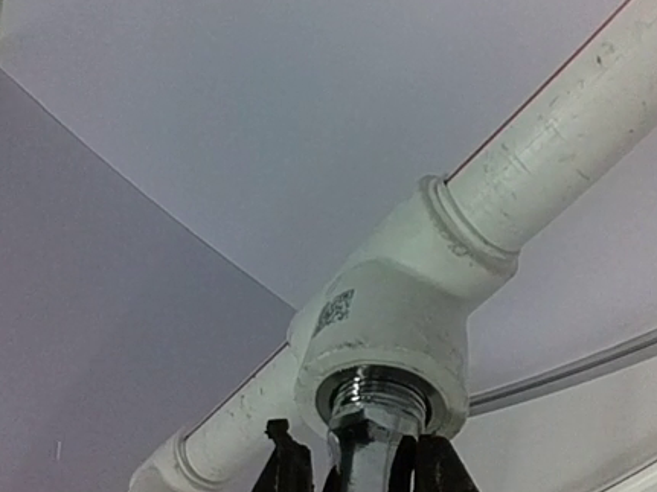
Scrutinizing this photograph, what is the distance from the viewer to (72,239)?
0.68m

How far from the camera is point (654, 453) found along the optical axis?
0.41 m

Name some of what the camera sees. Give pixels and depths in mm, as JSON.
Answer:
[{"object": "white tee fitting", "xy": [389, 319], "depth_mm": 107}, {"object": "silver-grey faucet", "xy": [366, 480], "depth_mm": 82}]

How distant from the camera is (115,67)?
0.60m

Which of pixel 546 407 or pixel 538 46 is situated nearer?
pixel 538 46

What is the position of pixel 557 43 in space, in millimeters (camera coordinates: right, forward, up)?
(182, 369, 160)

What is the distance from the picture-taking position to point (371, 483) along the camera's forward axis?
3.23 inches

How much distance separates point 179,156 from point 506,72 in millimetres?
437

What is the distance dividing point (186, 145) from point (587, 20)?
0.49 meters

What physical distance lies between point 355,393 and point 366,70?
414mm

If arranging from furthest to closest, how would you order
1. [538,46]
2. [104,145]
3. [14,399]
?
[104,145] → [14,399] → [538,46]

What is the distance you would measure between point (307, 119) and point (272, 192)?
0.13 metres

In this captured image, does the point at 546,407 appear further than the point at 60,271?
No

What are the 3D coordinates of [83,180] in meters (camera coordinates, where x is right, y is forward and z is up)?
(-0.367, 0.723, 0.091)

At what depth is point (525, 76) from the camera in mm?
402

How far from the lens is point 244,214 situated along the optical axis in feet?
2.27

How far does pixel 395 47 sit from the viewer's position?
1.428 feet

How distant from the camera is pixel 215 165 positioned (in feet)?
2.13
